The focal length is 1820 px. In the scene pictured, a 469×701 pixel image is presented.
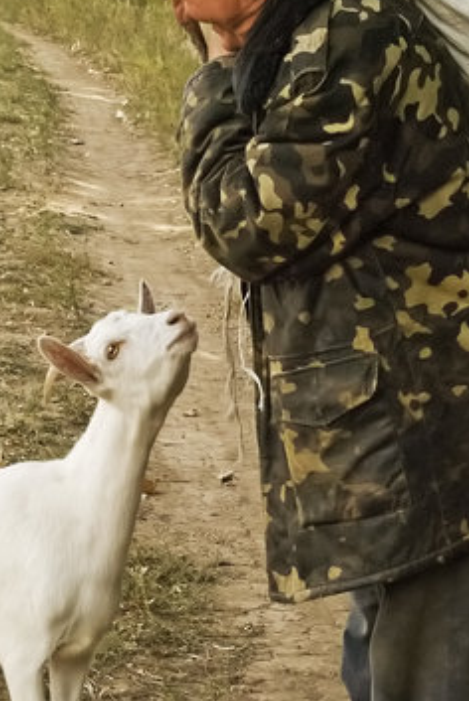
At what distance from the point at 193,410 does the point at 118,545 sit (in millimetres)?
3862

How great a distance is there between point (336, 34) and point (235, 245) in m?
0.45

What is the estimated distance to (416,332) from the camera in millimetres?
3684

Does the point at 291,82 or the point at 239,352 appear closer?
the point at 291,82

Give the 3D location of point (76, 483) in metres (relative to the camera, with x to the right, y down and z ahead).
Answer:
(-0.37, 0.32, 4.29)

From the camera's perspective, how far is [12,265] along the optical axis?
9.98 m

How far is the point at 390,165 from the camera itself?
3.60 metres

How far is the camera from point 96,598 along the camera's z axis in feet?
13.9

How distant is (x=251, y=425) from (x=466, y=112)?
14.6 ft

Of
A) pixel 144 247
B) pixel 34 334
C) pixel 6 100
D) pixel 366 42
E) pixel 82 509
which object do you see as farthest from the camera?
pixel 6 100

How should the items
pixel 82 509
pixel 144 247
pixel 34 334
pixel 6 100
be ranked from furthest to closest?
pixel 6 100 > pixel 144 247 > pixel 34 334 > pixel 82 509

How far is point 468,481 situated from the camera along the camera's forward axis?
3752 mm

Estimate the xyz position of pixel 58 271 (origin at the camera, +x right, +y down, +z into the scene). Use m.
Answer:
(-0.95, -0.43, 9.81)

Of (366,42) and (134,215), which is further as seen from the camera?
(134,215)

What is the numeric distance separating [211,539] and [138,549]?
13.7 inches

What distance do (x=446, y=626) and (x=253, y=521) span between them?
297 centimetres

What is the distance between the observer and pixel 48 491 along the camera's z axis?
4.29 meters

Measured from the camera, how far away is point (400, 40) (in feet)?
11.6

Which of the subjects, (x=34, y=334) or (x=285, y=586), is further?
(x=34, y=334)

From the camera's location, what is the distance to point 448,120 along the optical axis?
3.63 meters

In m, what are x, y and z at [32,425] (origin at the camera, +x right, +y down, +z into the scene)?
(-0.81, 0.30, 7.26)

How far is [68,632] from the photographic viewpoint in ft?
13.9

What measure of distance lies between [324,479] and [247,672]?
1950 mm
